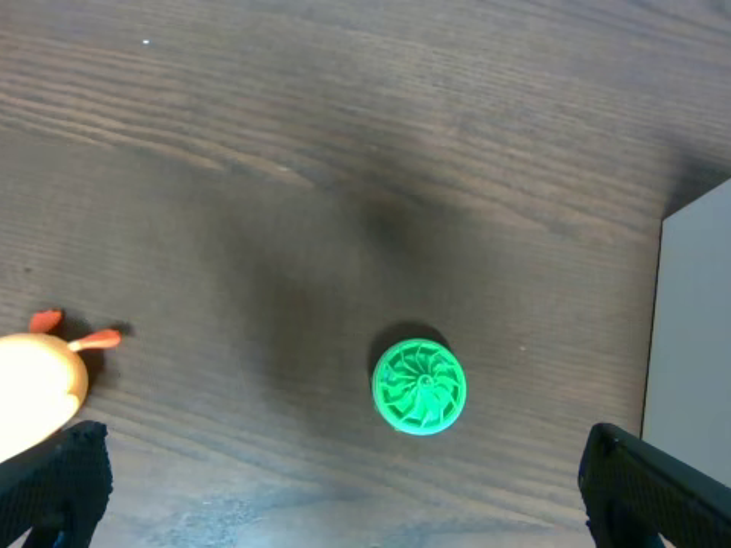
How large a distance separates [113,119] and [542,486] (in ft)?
1.188

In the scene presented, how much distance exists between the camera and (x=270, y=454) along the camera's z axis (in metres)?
0.276

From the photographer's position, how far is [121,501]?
0.259m

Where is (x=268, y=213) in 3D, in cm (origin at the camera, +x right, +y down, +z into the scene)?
(-6.4, -4.0, 32.3)

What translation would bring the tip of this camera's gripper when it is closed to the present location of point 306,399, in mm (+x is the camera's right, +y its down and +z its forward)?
(-28, 39, 193)

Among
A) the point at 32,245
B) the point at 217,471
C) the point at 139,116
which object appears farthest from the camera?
the point at 139,116

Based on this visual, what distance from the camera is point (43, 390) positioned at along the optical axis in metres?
0.242

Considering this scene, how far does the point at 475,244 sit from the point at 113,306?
0.764 ft

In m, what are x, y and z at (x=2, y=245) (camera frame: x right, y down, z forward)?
(-0.228, -0.018, 0.296)

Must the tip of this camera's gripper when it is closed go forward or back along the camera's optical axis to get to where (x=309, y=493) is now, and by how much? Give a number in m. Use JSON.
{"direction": "forward", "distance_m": 0.177}

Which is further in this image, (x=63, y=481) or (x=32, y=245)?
(x=32, y=245)

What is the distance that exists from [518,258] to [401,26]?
203mm

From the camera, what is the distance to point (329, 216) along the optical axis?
12.86 inches

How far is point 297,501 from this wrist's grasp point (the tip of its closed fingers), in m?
0.200

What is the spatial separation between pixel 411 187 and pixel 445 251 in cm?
5.0

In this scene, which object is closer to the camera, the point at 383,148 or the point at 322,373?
the point at 322,373

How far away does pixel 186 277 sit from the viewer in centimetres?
30.3

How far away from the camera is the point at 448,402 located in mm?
269

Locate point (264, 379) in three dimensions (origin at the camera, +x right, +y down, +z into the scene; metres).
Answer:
(-0.060, 0.062, 0.288)

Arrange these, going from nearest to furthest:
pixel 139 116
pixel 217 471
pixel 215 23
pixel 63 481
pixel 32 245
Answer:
pixel 63 481 < pixel 217 471 < pixel 32 245 < pixel 139 116 < pixel 215 23

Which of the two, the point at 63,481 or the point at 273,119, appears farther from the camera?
the point at 273,119

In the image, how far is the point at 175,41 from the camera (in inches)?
14.17

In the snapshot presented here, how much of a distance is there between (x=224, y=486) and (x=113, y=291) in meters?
0.134

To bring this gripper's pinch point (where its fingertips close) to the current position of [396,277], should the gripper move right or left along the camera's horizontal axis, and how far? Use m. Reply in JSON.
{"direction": "right", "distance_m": 0.026}

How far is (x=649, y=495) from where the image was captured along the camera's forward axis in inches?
2.86

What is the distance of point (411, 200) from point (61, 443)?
0.280 meters

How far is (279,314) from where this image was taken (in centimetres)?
30.2
